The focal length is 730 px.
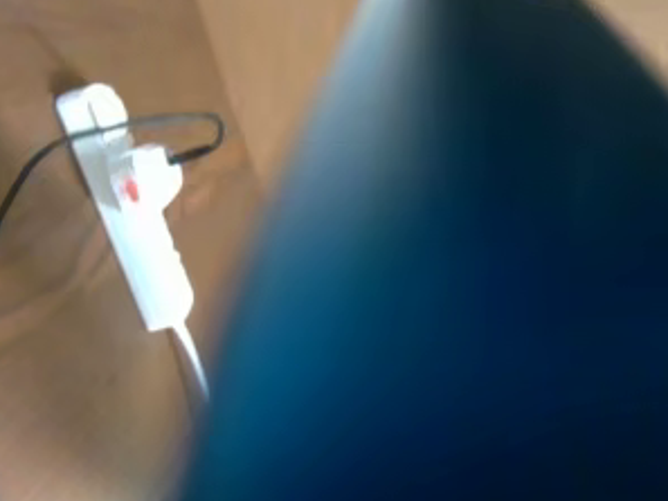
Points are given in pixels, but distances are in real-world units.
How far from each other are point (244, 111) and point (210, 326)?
364 millimetres

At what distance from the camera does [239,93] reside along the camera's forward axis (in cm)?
100.4

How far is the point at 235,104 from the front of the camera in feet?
3.31

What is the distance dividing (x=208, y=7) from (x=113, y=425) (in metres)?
0.61

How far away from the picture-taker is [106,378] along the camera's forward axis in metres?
0.57

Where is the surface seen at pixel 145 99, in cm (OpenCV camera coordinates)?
(-18.7, -15.3, 75.8)

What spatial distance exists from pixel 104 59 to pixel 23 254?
0.26 m

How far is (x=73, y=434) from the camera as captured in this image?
1.681 feet

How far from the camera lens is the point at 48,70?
1.954 ft

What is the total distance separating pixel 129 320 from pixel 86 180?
116 millimetres

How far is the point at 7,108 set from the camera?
1.747 ft

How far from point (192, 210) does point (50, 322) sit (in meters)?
0.29

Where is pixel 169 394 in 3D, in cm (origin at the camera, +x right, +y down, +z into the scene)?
(-13.5, 12.0, 65.1)

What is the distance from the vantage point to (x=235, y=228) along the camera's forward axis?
90.0 cm

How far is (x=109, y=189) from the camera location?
60.0 cm

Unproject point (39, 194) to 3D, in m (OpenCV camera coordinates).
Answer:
(-0.204, -0.041, 0.542)

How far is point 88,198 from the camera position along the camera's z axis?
60.6 centimetres

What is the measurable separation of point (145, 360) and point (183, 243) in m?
0.16
